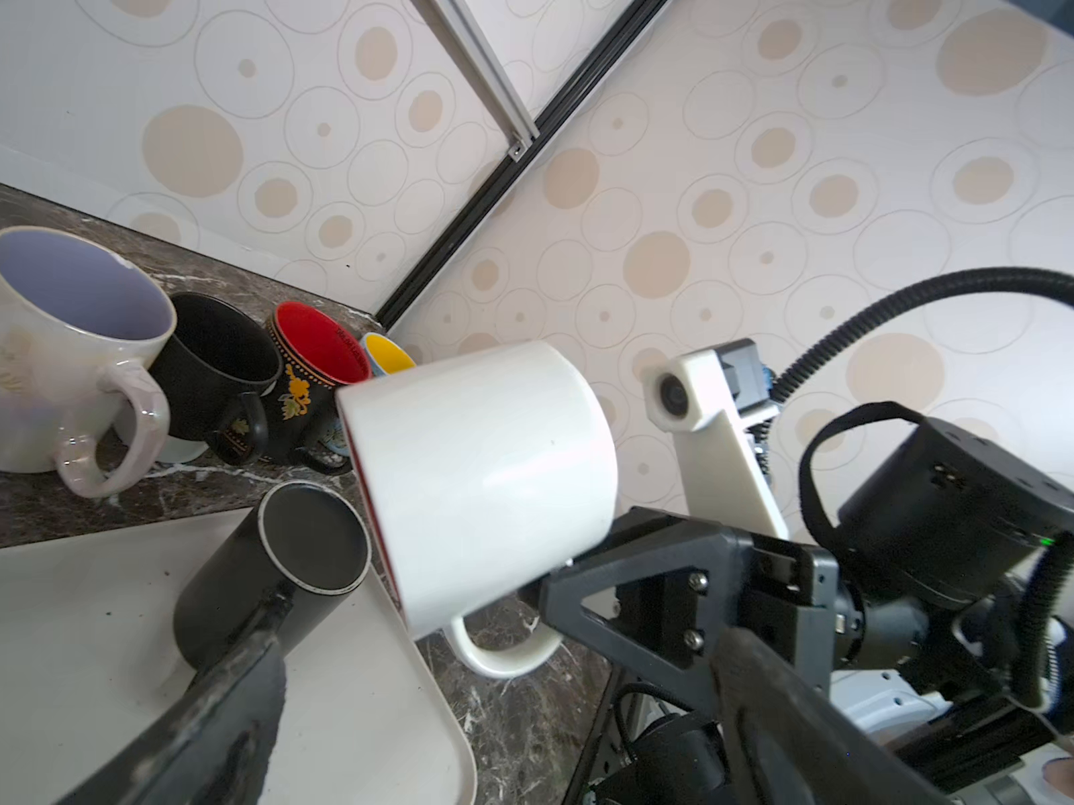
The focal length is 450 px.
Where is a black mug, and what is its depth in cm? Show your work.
Pixel: (296, 551)
Edges: (225, 540), (313, 628)
Span in the image = √((313 − 225)² + (628 − 540)²) = 124 px
True span ≈ 7.3 cm
Distance = focal length × true span / span in the image = 450 × 7.3 / 124 = 26.5 cm
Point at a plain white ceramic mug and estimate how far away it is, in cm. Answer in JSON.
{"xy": [479, 437], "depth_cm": 13.6}
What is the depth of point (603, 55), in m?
0.763
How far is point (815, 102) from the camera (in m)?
0.659
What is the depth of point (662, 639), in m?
0.187
